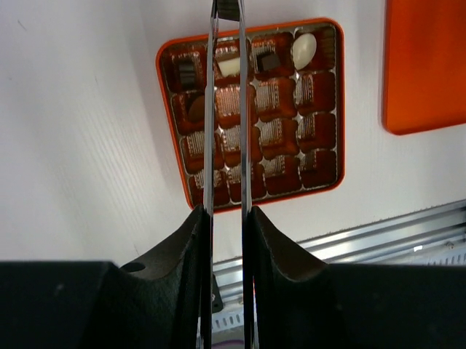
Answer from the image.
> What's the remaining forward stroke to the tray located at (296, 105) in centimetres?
17.1 cm
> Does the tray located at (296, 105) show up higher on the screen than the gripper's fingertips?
yes
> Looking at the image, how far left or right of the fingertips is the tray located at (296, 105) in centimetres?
7.2 cm to the right
